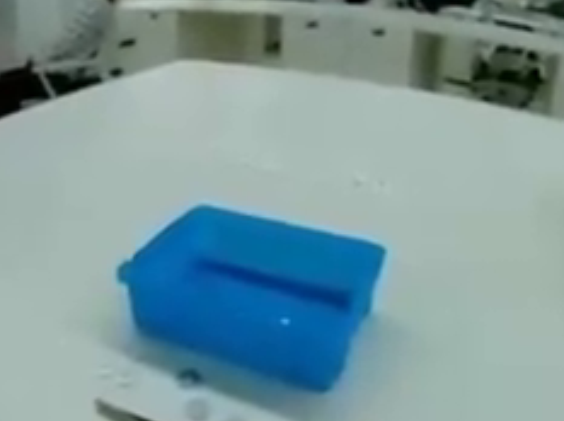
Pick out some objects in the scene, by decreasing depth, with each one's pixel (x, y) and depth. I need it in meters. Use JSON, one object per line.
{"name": "gray chair", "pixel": [54, 78], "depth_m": 2.236}
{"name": "blue plastic box", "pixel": [286, 303], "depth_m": 0.399}

